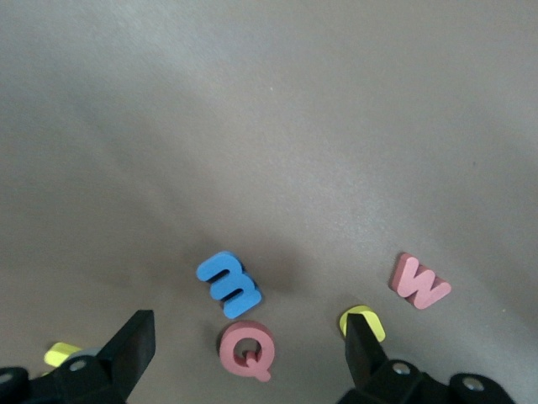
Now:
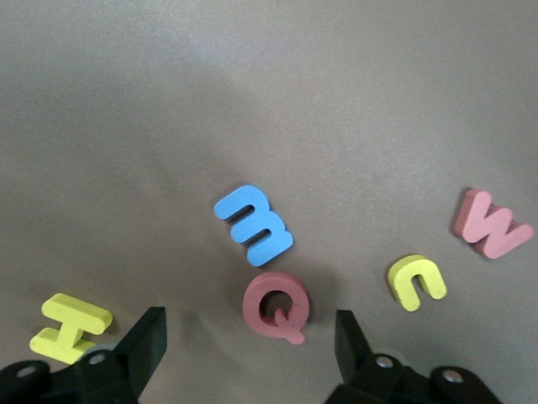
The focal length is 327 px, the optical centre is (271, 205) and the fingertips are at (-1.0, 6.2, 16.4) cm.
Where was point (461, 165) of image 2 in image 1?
[395, 234]
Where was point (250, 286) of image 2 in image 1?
[226, 334]
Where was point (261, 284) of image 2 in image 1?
[234, 333]
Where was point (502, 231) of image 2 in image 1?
[427, 288]
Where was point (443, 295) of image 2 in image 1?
[383, 338]
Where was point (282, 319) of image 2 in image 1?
[253, 361]
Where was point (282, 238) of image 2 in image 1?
[252, 295]
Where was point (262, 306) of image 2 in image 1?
[235, 351]
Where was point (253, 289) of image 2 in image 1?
[228, 336]
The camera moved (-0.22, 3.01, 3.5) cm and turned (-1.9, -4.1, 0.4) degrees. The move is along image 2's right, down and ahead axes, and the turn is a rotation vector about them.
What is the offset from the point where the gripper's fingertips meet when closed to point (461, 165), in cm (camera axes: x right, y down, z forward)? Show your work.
Same point in image 1: (395, 234)
Lens distortion: small
Without the rotation = (395, 234) rotated by (1.9, 4.1, -0.4) degrees = (422, 223)
Parallax in y = 223 - 165 = 58 px
Pixels from centre = 223 - 205 = 18 px
Depth = (focal length * move down - pixels from centre * move ahead) / parallax = (327 * 3.01 - 18 * 3.5) / 58 = (984.27 - 63) / 58 = 921.27 / 58 = 15.9 cm
Right of the camera = (x - centre x) * depth / focal length = (461 - 271) * 15.9 / 327 = 9.2 cm
Down from the camera = (y - centre y) * depth / focal length = (165 - 205) * 15.9 / 327 = -1.9 cm
Offset = (right, down, depth) - fingertips = (9.2, -1.9, 15.9) - (-1.0, 6.2, 16.4) = (10.2, -8.1, -0.5) cm
Would the fingertips close on that exact spot? no
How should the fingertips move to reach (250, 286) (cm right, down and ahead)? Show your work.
Same point in image 1: (226, 334)
Lens distortion: small
Without the rotation = (226, 334) rotated by (1.9, 4.1, -0.4) degrees = (251, 321)
Parallax in y = 321 - 286 = 35 px
Pixels from centre = 321 - 205 = 116 px
Depth = (focal length * move down - pixels from centre * move ahead) / parallax = (327 * 3.01 - 116 * 3.5) / 35 = (984.27 - 406) / 35 = 578.27 / 35 = 16.5 cm
Right of the camera = (x - centre x) * depth / focal length = (250 - 271) * 16.5 / 327 = -1.1 cm
Down from the camera = (y - centre y) * depth / focal length = (286 - 205) * 16.5 / 327 = 4.1 cm
Offset = (right, down, depth) - fingertips = (-1.1, 4.1, 16.5) - (-1.0, 6.2, 16.4) = (-0.1, -2.1, 0.1) cm
Would the fingertips close on that exact spot? no
